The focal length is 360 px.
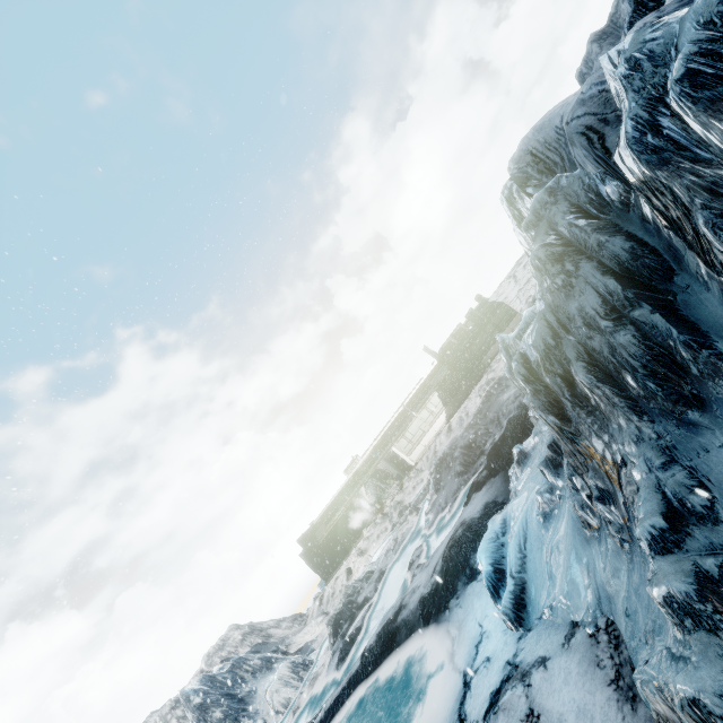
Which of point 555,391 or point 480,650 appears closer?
point 555,391

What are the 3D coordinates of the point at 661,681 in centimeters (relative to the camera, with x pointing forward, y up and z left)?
(323, -286, -268)

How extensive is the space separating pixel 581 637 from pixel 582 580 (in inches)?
29.2

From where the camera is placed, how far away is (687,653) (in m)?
3.08

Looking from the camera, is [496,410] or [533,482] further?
[496,410]

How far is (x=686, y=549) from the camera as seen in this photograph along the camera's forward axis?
318 cm

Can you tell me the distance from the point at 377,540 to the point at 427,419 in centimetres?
1199

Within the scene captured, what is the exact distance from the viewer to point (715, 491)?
3.13 m

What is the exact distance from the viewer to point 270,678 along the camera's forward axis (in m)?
22.8

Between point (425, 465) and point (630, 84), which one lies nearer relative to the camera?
point (630, 84)

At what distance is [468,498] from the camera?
13961 millimetres

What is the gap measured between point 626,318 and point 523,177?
3.54 meters

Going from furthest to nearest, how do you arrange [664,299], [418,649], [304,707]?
[304,707], [418,649], [664,299]

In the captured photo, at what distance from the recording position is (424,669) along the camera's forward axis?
9.48 meters

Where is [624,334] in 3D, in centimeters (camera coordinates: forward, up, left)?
(381, 28, -277)

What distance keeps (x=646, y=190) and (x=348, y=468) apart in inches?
1615

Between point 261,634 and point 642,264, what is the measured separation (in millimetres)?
36374

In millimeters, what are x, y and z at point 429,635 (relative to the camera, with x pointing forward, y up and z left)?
(10211, -7738, -1931)

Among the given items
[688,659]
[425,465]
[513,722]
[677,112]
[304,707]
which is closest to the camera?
[677,112]

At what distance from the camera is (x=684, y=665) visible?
3.03 m

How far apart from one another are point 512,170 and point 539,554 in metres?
7.21

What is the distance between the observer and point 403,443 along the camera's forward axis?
3569cm

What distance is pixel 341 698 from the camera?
41.3 ft
